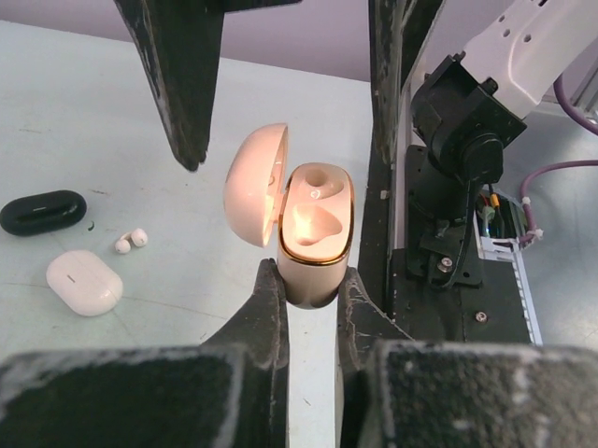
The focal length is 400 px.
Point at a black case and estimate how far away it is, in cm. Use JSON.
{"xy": [42, 211], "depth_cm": 35.0}
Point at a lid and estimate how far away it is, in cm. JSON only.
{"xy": [255, 182], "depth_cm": 11.0}
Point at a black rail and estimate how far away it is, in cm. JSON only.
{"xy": [448, 308], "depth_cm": 34.9}
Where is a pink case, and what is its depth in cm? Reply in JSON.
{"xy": [314, 233], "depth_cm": 12.1}
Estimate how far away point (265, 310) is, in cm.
9.9
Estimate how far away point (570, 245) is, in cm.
41.9
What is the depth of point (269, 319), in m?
0.093
